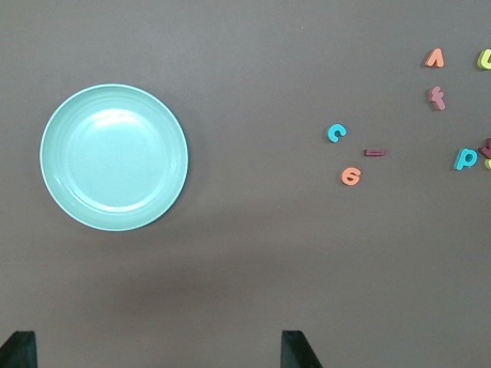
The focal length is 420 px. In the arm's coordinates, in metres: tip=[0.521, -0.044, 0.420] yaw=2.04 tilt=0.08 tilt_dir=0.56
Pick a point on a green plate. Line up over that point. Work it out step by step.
Green plate: pixel (112, 146)
Where the gripper would land: (176, 178)
Error right in the picture ≈ -0.086 m
Error up in the picture ≈ 0.046 m
Picture right, in the arm's axes = (cos(yaw), sin(yaw)) = (cos(2.04), sin(2.04)) = (-0.452, 0.892)
Picture up, in the arm's axes = (-sin(yaw), cos(yaw)) = (-0.892, -0.452)
Move = error right · picture right + error up · picture up = -0.086 · (-0.452, 0.892) + 0.046 · (-0.892, -0.452) = (-0.002, -0.098) m
New position = tip + move = (0.521, -0.044) + (-0.002, -0.098) = (0.519, -0.142) m
Length of the move = √((-0.002)² + (-0.098)²) = 0.098 m
Lined up before the move (within 0.02 m)? 0.098 ≥ 0.02, so no
